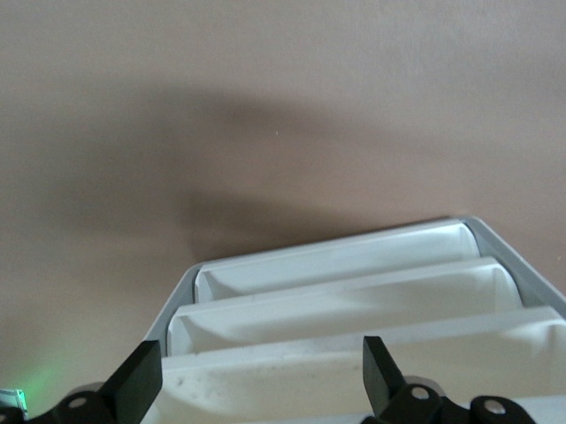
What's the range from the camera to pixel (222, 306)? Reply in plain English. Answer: Roughly 275 mm.
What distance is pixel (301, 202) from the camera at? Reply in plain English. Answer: The camera is 323 mm from pixel (301, 202).
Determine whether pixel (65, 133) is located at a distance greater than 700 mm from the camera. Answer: no
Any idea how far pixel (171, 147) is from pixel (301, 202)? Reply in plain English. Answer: That's roughly 129 mm.
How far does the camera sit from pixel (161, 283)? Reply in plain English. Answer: That's 378 mm.
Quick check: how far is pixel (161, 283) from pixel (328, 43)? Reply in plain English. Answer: roughly 292 mm
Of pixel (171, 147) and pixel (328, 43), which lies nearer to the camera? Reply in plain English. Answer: I'd say pixel (328, 43).
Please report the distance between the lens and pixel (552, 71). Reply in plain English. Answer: Roughly 257 mm.
